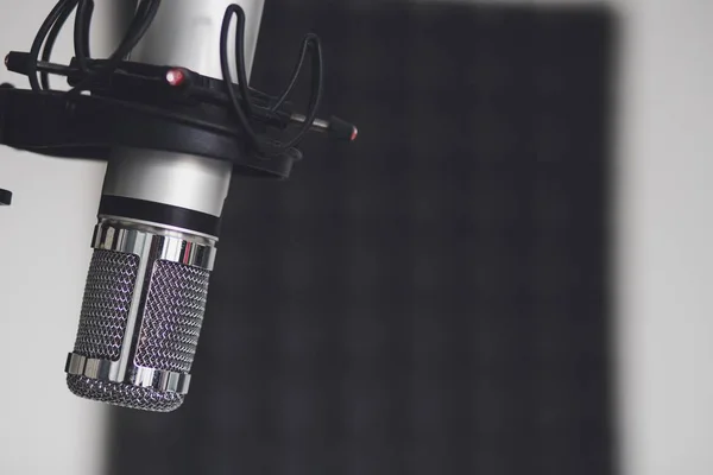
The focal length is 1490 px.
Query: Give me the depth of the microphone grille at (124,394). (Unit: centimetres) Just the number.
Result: 61.1
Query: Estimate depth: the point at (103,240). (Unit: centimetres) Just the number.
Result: 63.2
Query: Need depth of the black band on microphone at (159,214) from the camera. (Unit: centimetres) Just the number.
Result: 61.4
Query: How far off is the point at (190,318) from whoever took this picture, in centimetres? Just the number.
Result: 64.9
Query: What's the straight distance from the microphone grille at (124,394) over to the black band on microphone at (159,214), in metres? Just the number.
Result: 0.075
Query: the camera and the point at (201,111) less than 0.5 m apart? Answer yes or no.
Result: no
